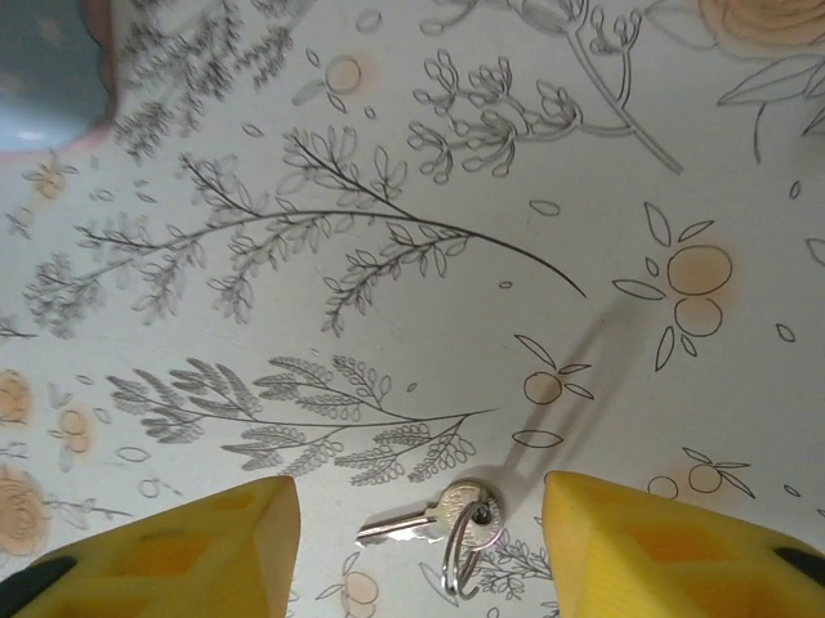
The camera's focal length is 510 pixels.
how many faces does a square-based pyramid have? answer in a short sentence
a square-based pyramid has five faces.
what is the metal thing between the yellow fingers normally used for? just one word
unlocking
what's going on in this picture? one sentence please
a silver key on a metal ring sits on a pale surface printed with branches and small orange fruits or flowers, with two yellow gripper fingers at the bottom and part of a light blue object in the top left corner.
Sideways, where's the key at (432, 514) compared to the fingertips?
0.3 centimetres to the right.
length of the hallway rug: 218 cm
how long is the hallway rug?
the hallway rug is 218 cm long.
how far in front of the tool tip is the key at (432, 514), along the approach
Approximately 2.3 centimetres.
